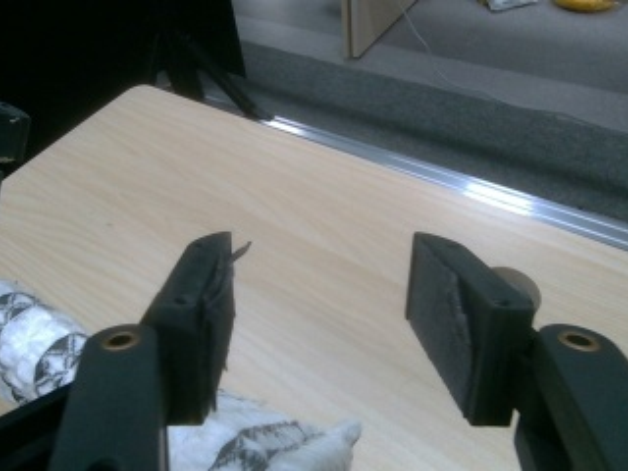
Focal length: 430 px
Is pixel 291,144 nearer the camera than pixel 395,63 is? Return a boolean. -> true
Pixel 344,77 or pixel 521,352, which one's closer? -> pixel 521,352
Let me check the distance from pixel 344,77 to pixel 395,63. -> 7.9 in
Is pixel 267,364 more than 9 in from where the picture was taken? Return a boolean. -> true
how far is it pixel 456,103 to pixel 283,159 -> 45.9 in
